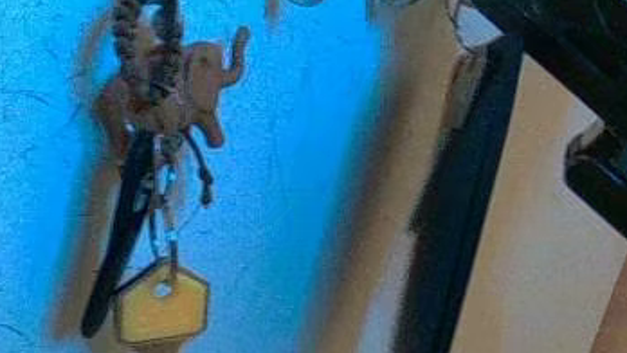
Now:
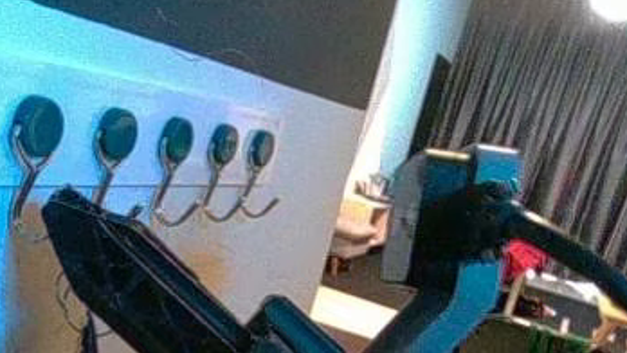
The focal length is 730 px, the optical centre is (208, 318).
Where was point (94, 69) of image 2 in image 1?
out of view
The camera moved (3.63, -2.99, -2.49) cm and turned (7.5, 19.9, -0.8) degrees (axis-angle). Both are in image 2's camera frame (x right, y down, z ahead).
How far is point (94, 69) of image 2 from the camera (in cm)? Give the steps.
In image 1: out of view, so can't triangulate
Depth ≈ 23.4 cm
